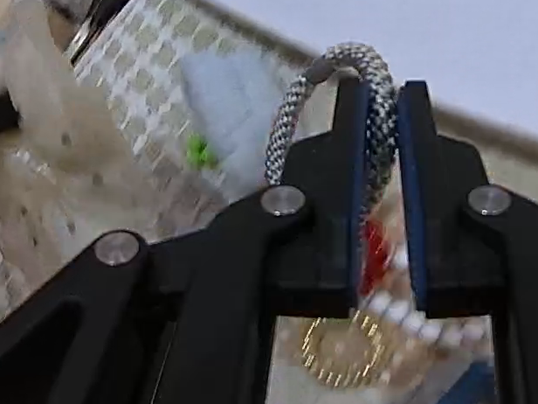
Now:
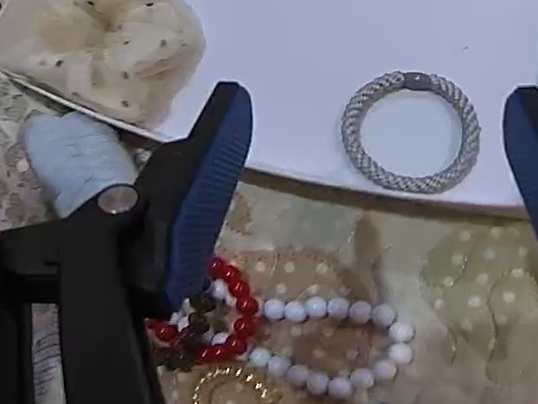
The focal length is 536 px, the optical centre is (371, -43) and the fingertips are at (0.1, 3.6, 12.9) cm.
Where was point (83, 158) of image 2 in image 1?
[243, 93]
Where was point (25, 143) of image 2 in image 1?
[187, 73]
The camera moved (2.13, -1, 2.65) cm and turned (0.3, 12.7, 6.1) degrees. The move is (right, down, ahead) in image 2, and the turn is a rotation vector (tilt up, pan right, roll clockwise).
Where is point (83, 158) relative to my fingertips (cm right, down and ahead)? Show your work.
Match in image 1: (243, 93)
Lens distortion: too large to triangulate
Estimated depth ≈ 20.7 cm
Right of the camera ≈ -13.2 cm
Down from the camera ≈ 9.2 cm
From the fingertips = (right, down, depth) − fingertips = (-13.2, 9.2, 20.7) − (0.1, 3.6, 12.9) = (-13.3, 5.6, 7.8) cm
Is that point where the fingertips would close? no
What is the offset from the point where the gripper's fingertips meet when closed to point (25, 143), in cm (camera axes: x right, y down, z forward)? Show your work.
Match in image 1: (187, 73)
Lens distortion: too large to triangulate
Estimated depth ≈ 20.8 cm
Right of the camera ≈ -16.7 cm
Down from the camera ≈ 9.0 cm
From the fingertips = (right, down, depth) − fingertips = (-16.7, 9.0, 20.8) − (0.1, 3.6, 12.9) = (-16.8, 5.4, 7.9) cm
Is that point where the fingertips would close? no
